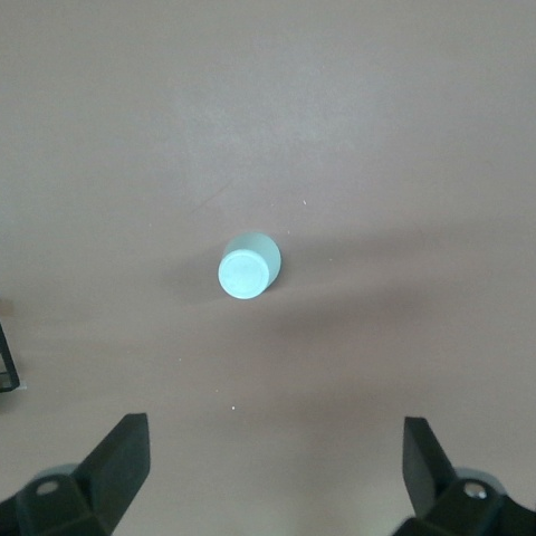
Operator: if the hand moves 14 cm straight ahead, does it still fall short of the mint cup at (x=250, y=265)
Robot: yes
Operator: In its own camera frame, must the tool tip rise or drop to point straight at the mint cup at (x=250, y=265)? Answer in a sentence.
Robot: Aiming the end effector at the mint cup at (x=250, y=265) requires, in the camera image, a move up.
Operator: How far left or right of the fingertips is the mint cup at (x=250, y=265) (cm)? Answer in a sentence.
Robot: Seen from the wrist camera, the mint cup at (x=250, y=265) is offset from the fingertips by 5 cm left.
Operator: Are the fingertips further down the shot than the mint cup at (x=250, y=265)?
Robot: Yes.
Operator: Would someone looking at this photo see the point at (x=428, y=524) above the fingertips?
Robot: No.
